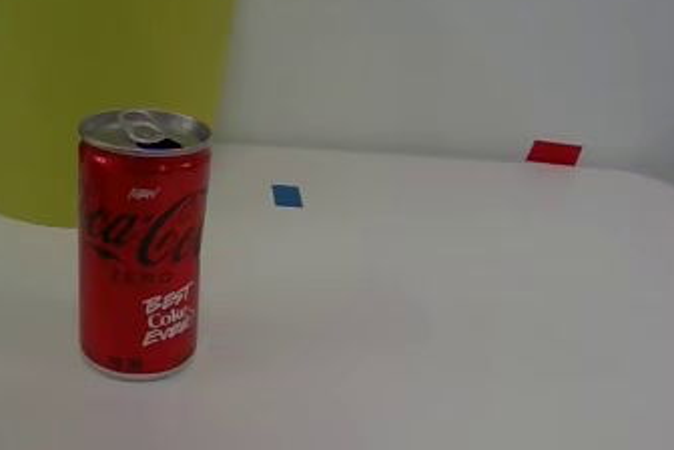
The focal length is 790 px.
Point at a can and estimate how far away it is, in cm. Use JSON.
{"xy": [141, 242], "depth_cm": 30.3}
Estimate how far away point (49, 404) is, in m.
0.319
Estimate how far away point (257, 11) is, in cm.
58.4
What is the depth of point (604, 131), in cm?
65.3
